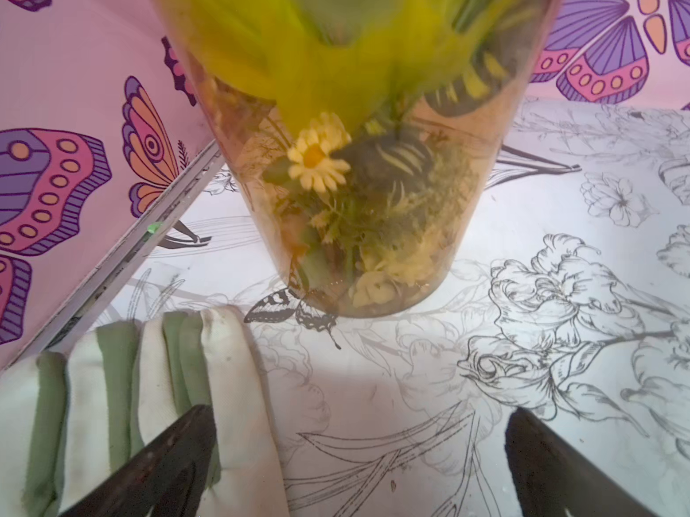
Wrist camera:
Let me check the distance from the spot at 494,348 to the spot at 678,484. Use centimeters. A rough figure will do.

~9 cm

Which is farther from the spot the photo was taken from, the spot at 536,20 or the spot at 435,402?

the spot at 435,402

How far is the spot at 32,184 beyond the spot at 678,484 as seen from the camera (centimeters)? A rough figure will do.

~11 cm

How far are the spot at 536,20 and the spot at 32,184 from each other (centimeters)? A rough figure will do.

~33 cm

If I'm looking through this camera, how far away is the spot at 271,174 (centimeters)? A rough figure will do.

~12 cm

